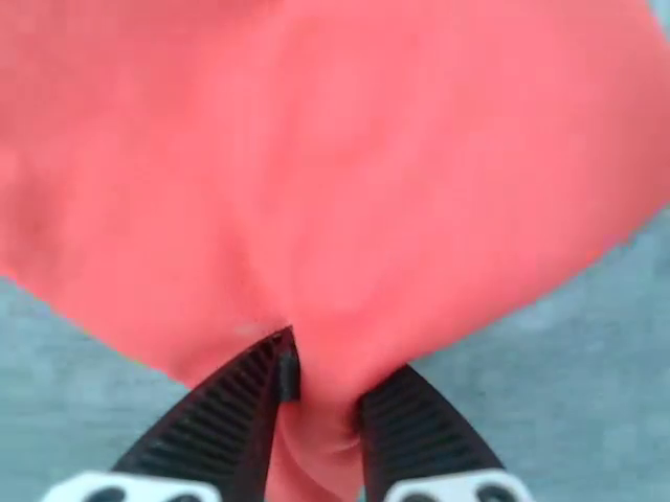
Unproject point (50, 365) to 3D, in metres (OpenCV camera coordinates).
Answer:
(-0.107, 0.042, 0.173)

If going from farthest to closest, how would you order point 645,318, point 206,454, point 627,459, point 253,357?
point 627,459, point 645,318, point 253,357, point 206,454

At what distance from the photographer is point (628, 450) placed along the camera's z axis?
0.18 m

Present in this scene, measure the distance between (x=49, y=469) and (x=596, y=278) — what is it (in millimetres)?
224

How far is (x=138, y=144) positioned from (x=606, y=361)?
0.521 feet

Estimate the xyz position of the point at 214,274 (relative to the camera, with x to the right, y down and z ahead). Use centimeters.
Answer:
(-3.5, 0.6, 12.4)

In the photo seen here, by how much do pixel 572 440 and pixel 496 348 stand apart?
53 mm

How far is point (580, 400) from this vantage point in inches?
6.62

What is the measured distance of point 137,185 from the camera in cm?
11.8

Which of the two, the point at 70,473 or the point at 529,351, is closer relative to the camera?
the point at 529,351

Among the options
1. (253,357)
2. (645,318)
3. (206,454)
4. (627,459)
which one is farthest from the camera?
(627,459)

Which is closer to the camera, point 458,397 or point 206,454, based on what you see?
point 206,454

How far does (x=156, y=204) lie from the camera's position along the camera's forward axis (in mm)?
120

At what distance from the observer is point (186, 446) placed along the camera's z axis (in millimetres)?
83

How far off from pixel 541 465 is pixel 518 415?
0.093ft

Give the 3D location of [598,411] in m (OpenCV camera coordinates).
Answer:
(0.091, 0.058, 0.170)

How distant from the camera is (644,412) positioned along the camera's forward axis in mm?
169

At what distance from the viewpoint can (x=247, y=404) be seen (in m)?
0.10

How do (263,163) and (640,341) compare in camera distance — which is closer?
(263,163)

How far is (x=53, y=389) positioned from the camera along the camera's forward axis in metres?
0.18

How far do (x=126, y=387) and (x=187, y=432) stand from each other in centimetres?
10.5

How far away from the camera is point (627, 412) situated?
17.0 centimetres
